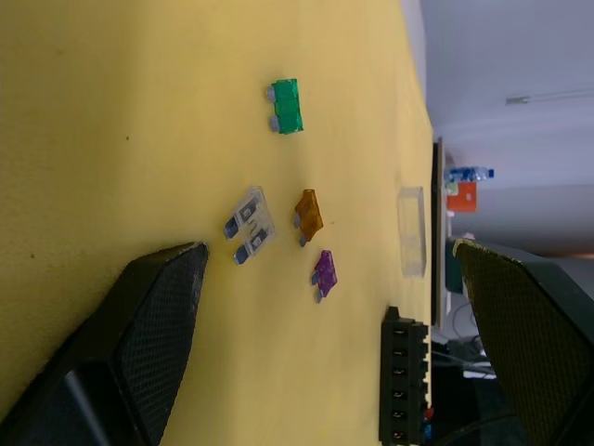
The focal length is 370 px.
What is the true length of the green fuse @ 287,105, not its size in pixels, in inches?

0.7in

Tell me the distance from the camera to the purple fuse @ 324,274.
Options: 6.6in | 13.8in | 9.6in

6.6in

If I'm looking through this camera, how far away is the green fuse @ 287,105?
Options: 5.2in | 3.0in | 1.7in | 9.2in

5.2in

How far is the orange fuse @ 308,215 from me, looking through this camera?
Options: 3.5in | 6.0in

6.0in

